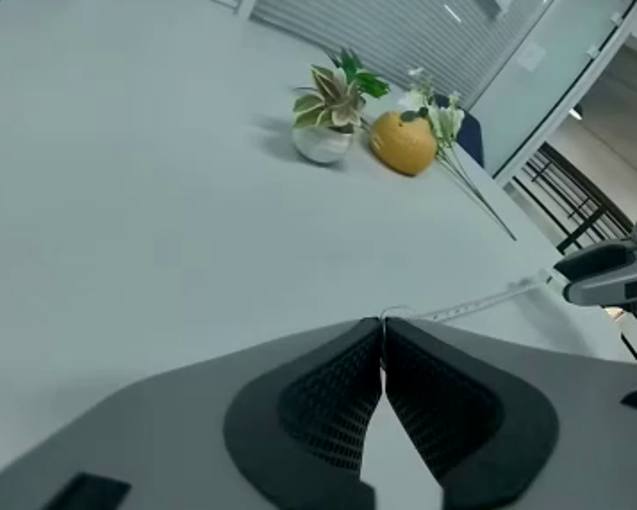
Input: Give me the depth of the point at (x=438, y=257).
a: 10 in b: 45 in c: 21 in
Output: a
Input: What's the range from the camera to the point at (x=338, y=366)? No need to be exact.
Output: 3 in
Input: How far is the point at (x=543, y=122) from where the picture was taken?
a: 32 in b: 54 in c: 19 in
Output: b
